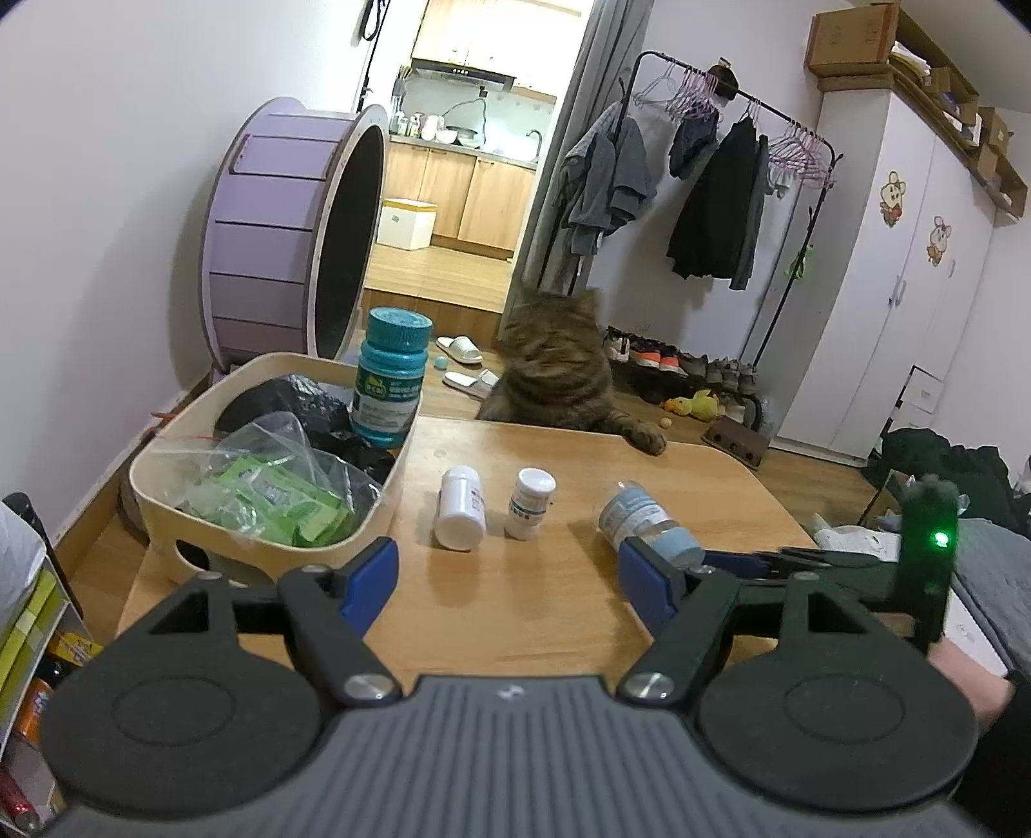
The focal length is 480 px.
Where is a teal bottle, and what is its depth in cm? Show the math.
Position in the image: (390, 387)
Endpoints: (357, 373), (423, 383)
Size in the image = √((423 − 357)² + (383 − 373)²) = 67 px
True size ≈ 4.4 cm
Distance from the camera = focal length × true size ÷ size in the image = 480 × 4.4 ÷ 67 = 31.5 cm
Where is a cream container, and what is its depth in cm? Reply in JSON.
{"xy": [194, 510], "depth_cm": 19.5}
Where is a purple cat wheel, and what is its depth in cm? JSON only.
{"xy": [290, 226], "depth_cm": 84.1}
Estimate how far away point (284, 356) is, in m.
0.336
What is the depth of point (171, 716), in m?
0.045
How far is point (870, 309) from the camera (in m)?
1.644
